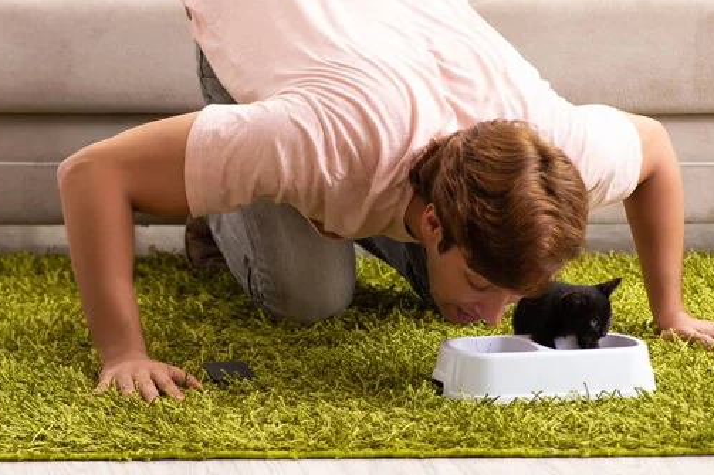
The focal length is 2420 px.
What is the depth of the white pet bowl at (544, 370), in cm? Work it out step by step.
Endpoints: (432, 370), (652, 366)
True size ≈ 29.9 cm
Size in pixels = √((652 − 432)² + (370 − 366)²) = 220 px
Depth = focal length × true size ÷ size in pixels = 2420 × 29.9 ÷ 220 = 328.9 cm
